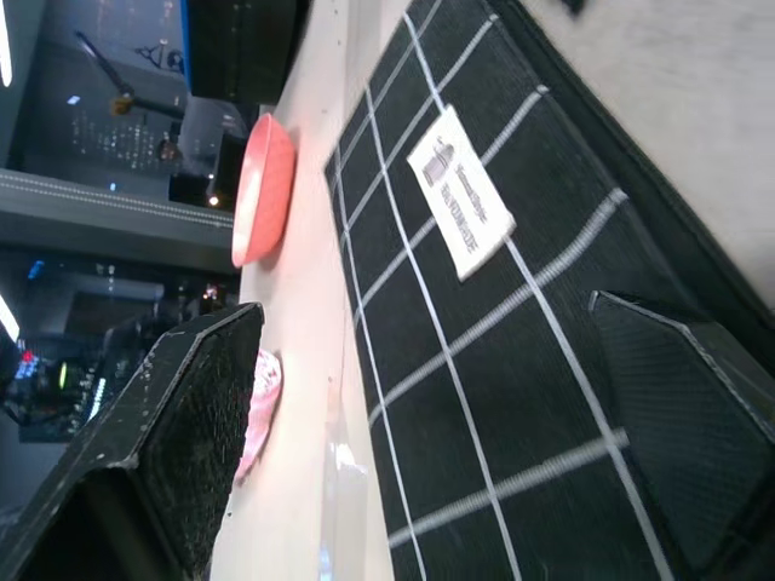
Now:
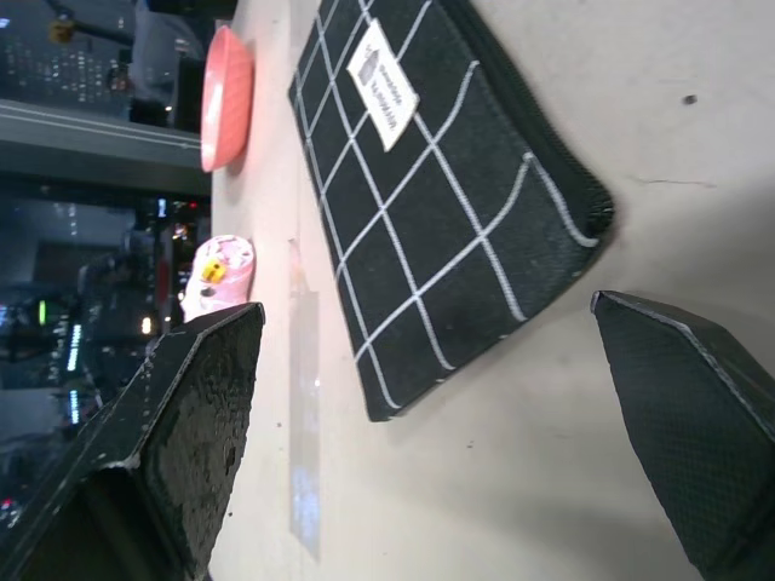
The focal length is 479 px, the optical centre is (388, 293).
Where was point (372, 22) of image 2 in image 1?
[445, 109]
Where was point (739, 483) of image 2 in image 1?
on the gripper
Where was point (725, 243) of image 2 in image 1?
out of view
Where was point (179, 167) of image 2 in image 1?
[212, 247]
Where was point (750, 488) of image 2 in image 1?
on the gripper
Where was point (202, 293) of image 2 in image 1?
hidden
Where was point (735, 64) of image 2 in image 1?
out of view
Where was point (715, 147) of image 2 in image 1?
out of view
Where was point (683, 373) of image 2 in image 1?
on the gripper
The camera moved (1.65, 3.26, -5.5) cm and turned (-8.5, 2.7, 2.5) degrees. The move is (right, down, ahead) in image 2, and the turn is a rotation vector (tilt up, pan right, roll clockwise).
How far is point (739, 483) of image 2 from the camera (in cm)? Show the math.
In image 1: it moves with the camera, so can't triangulate
Estimated depth ~ 6.1 cm
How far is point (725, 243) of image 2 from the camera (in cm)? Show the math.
In image 1: out of view, so can't triangulate
Estimated depth ~ 9.0 cm
